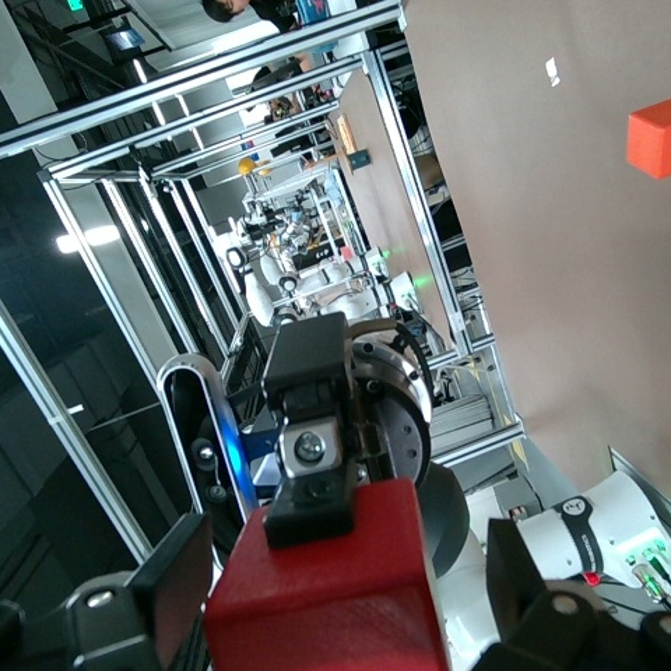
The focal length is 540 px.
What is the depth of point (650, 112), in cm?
49.7
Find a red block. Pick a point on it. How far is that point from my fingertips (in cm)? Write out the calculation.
Where the fingertips would meet: at (352, 534), depth ≈ 16.4 cm
Red block: at (668, 132), depth ≈ 47.5 cm
Ahead = object depth - fingertip depth = 47.5 - 16.4 = 31.1 cm
Right of the fingertips ≈ 25.9 cm
Down from the fingertips ≈ -24.2 cm
Total distance = sqrt(ahead^2 + right^2 + down^2) = sqrt(31.1^2 + 25.9^2 + (-24.2)^2) = 47.2 cm
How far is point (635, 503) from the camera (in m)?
0.883
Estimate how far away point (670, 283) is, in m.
0.633
